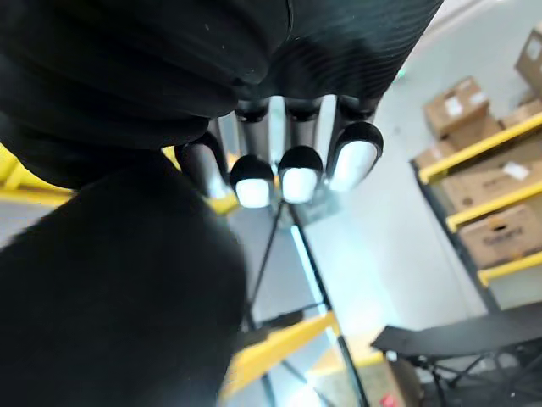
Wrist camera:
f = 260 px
[request] Depth estimate for point <367, 116>, please. [cm] A rough figure will do. Tell me briefly.
[reply] 10 cm, roughly.
[request] i need the depth for point <166, 241>
[cm] A rough figure will do. Tell me briefly.
[reply] Maybe 8 cm.
[request] Determine whether point <328, 47> is positioned farther from the camera than point <87, 82>. Reply YES or NO.
[reply] YES
[request] Find the depth of point <420, 15>. [cm] A rough figure will do. Tell me briefly.
[reply] About 7 cm from the camera.
[request] What is the depth value of point <63, 352>, in cm? A rough figure will do. Tell me briefly.
[reply] About 6 cm from the camera.
[request] Give the depth of point <123, 243> relative to the camera. [cm] A rough figure will do. Answer in a sentence.
[reply] Point <123, 243> sits about 8 cm away.
[request] How far is point <123, 243> from point <420, 15>, in cm? A rough figure will do. Tell me briefly.
[reply] About 10 cm, straight-line.
